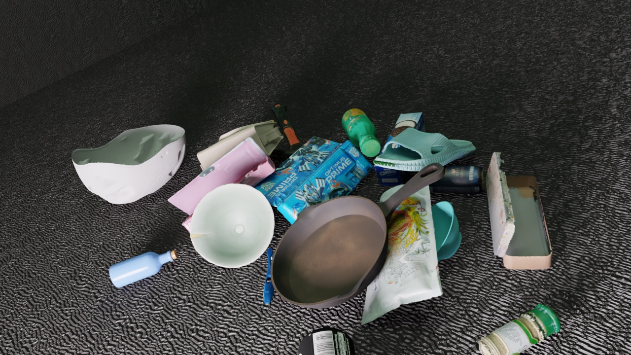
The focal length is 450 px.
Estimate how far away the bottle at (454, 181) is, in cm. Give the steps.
Edge pixels: (429, 186), (483, 188)
True size ≈ 10.9 cm
Apparent size = √((483 − 429)² + (188 − 186)²) = 54 px
Distance from the camera = focal length × true size ÷ apparent size = 450 × 10.9 ÷ 54 = 90.8 cm
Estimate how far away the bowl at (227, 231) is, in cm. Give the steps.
Edge pixels: (189, 225), (275, 225)
True size ≈ 17.6 cm
Apparent size = 275 − 189 = 86 px
Distance from the camera = focal length × true size ÷ apparent size = 450 × 17.6 ÷ 86 = 92.1 cm
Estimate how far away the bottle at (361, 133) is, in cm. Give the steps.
Edge pixels: (347, 110), (377, 155)
True size ≈ 13.0 cm
Apparent size = √((377 − 347)² + (155 − 110)²) = 54 px
Distance from the camera = focal length × true size ÷ apparent size = 450 × 13.0 ÷ 54 = 108.3 cm
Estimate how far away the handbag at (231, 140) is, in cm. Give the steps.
Edge pixels: (197, 155), (283, 136)
True size ≈ 22.5 cm
Apparent size = √((283 − 197)² + (155 − 136)²) = 88 px
Distance from the camera = focal length × true size ÷ apparent size = 450 × 22.5 ÷ 88 = 115.1 cm
